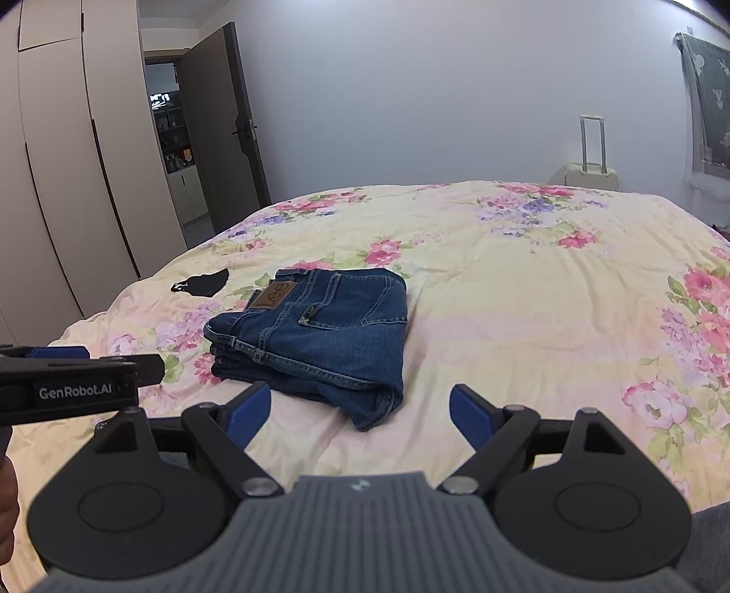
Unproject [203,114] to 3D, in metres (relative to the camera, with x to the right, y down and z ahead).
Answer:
(-1.344, -1.659, 2.380)

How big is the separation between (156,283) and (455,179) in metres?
1.965

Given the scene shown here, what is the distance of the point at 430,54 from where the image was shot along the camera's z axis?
1739mm

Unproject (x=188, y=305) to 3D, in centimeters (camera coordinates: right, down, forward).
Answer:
(-35.3, -0.4, 64.7)

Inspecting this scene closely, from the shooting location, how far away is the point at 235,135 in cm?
232.6

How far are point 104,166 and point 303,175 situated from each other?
154.3 centimetres

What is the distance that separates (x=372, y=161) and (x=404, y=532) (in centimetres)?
249.3

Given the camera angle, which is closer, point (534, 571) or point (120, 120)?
point (534, 571)

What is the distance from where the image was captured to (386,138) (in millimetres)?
2167

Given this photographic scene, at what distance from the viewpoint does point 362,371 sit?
1.181ft

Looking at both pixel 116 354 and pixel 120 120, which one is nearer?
pixel 116 354

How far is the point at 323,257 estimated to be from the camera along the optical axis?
0.732 m

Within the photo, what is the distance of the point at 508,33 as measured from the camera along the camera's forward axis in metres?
1.461

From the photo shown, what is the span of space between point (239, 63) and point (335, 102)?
841 mm

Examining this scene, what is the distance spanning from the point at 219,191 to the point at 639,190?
330.7cm

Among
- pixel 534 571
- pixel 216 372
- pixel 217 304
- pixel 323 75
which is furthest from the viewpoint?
pixel 323 75

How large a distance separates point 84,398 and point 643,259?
0.793m

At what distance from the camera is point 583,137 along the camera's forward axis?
151.3 cm

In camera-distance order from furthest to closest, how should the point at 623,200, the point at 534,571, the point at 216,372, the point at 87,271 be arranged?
the point at 87,271, the point at 623,200, the point at 216,372, the point at 534,571

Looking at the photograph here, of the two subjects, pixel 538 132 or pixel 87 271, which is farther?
pixel 538 132

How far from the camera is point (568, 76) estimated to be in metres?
1.452

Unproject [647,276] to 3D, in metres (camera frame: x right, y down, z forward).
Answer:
(0.509, -0.055, 0.443)

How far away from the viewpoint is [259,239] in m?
0.931
